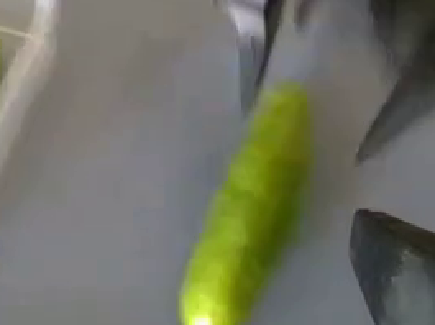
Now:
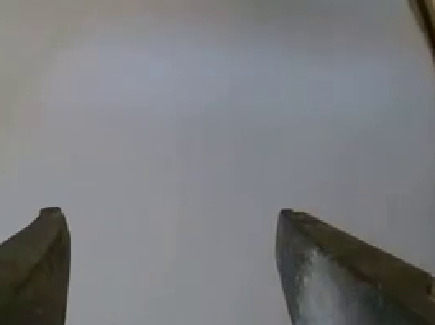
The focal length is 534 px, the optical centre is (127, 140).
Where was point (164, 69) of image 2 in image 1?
[304, 65]
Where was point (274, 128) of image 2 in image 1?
[408, 136]
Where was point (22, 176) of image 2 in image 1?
[164, 145]
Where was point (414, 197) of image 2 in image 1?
out of view
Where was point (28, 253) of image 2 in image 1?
on the gripper
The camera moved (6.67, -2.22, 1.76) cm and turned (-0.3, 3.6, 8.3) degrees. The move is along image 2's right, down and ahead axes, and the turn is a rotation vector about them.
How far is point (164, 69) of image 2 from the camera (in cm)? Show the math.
In image 1: (304, 65)
Lens distortion: small
Corrected for the turn = (304, 65) rotated by (0.3, -3.6, -8.3) degrees = (255, 42)
Shift in x = 255 - 164 = 91 px
Pixels from centre = 255 - 127 = 128 px
Depth = (focal length * move right - pixels from centre * move ahead) / shift = (534 * 6.67 - 128 * 1.76) / 91 = (3561.78 - 225.28) / 91 = 3336.5 / 91 = 36.7 cm
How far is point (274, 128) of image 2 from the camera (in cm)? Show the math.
In image 1: (408, 136)
Lens distortion: small
Corrected for the turn = (408, 136) rotated by (0.3, -3.6, -8.3) degrees = (363, 96)
Shift in x = 363 - 274 = 89 px
Pixels from centre = 363 - 127 = 236 px
Depth = (focal length * move right - pixels from centre * move ahead) / shift = (534 * 6.67 - 236 * 1.76) / 89 = (3561.78 - 415.36) / 89 = 3146.42 / 89 = 35.4 cm
